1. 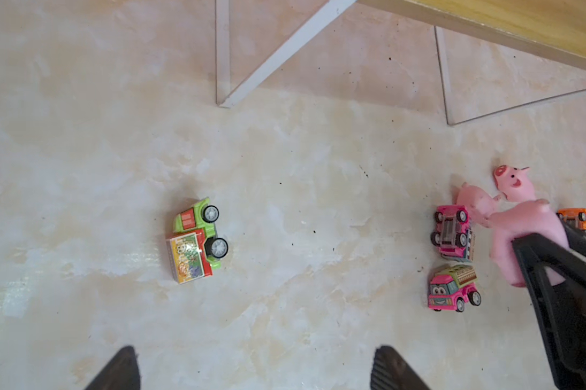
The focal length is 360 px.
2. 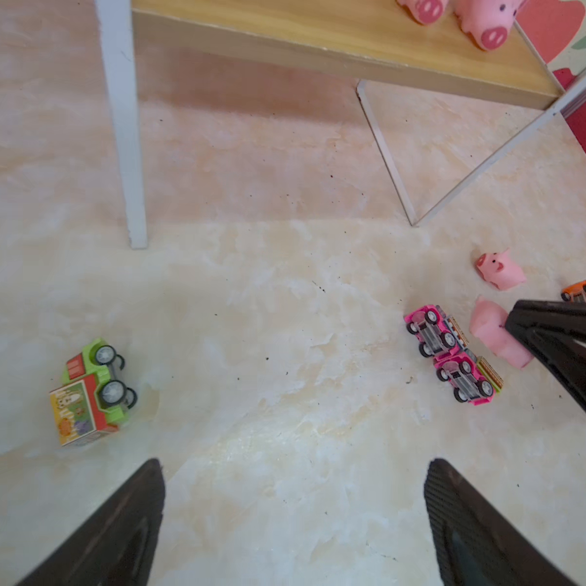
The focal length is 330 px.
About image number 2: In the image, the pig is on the right.
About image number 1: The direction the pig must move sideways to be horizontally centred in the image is left.
